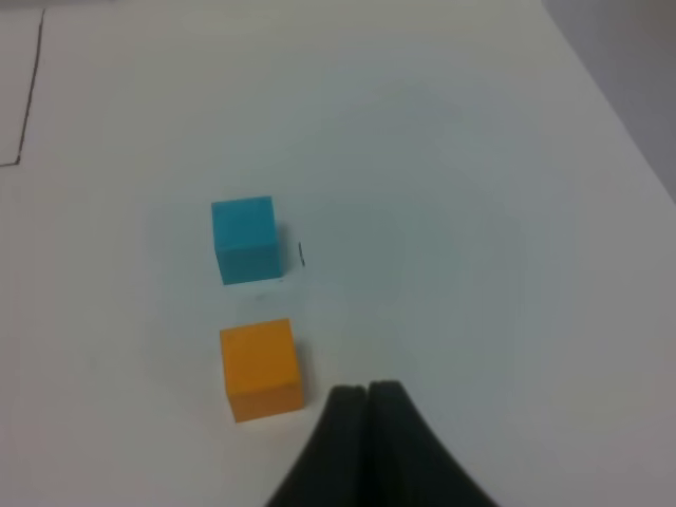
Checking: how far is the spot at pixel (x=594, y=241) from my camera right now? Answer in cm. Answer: 45.3
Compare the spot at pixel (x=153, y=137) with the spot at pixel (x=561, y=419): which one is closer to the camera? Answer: spot at pixel (x=561, y=419)
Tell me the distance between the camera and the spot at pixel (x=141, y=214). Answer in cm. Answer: 46.7
